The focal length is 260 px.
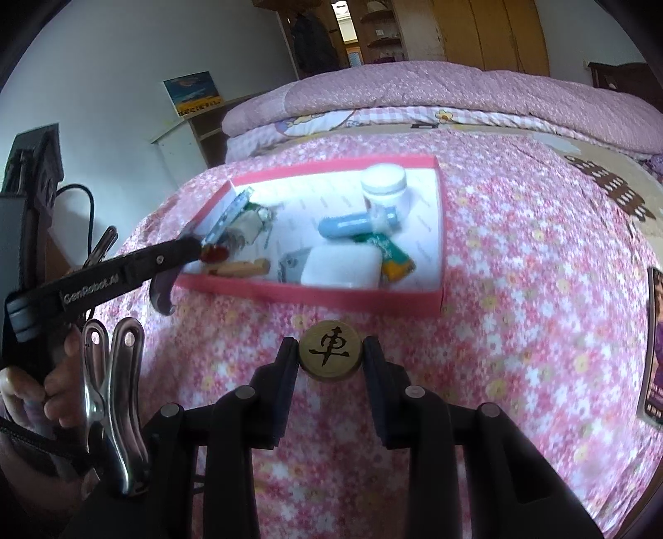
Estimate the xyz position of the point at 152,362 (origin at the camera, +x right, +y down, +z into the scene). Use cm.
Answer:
(-17.8, 8.4, 19.7)

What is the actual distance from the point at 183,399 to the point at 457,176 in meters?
0.348

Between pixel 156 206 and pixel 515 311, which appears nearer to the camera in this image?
pixel 515 311

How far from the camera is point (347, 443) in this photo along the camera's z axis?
0.408 feet

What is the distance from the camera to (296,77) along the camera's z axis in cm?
262.7

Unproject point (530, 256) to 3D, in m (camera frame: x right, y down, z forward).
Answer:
(0.162, -0.018, 0.161)

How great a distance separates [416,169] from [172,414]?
0.284m

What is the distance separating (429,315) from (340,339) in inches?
2.81

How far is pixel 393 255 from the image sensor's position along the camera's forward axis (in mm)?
186

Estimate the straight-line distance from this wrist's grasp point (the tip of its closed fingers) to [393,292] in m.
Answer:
0.047

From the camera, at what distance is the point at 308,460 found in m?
0.121

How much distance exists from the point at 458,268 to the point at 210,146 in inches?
60.78

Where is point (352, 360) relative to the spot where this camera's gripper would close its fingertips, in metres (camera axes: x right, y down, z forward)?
(0.008, 0.000, -0.018)

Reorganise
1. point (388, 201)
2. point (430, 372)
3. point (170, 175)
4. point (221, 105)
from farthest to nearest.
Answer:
point (170, 175) > point (221, 105) > point (388, 201) > point (430, 372)

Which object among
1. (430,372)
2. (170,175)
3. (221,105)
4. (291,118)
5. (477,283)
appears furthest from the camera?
(170,175)

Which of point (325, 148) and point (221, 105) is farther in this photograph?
point (221, 105)

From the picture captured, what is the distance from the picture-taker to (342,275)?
169 mm

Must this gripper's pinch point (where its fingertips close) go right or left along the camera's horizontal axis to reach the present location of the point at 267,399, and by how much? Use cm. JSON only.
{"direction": "left", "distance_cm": 2.2}

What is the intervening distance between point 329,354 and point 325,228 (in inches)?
5.10

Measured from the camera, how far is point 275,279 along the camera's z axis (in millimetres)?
218

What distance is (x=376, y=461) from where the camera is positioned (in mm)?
113

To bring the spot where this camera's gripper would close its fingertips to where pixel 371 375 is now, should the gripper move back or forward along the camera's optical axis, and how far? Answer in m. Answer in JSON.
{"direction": "back", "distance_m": 0.036}

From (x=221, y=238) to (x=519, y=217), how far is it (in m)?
0.310

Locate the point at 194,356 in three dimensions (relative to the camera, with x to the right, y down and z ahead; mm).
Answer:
(-118, 67, 190)

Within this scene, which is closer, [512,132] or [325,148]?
[325,148]

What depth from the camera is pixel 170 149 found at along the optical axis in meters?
1.202

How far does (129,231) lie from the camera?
1123 millimetres
